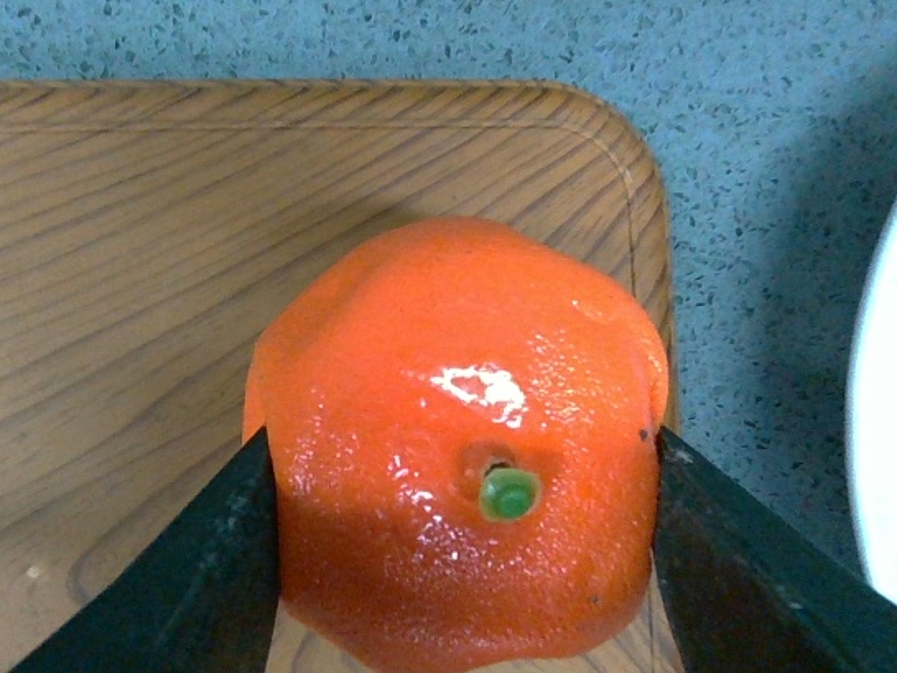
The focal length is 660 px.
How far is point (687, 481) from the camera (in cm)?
8.4
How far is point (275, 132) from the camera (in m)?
0.15
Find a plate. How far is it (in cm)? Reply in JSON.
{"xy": [886, 436], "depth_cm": 14.3}
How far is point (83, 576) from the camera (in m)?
0.14
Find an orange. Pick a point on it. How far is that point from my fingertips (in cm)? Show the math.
Where the fingertips would meet: pixel (463, 446), depth ≈ 10.2 cm
Orange: pixel (458, 392), depth ≈ 8.2 cm
Forward = object depth - fingertip depth = 8.2 - 10.2 = -2.0 cm
Right of the fingertips ≈ -0.3 cm
Down from the fingertips ≈ -1.0 cm
Total distance = sqrt(forward^2 + right^2 + down^2) = sqrt((-2.0)^2 + (-0.3)^2 + (-1.0)^2) = 2.3 cm
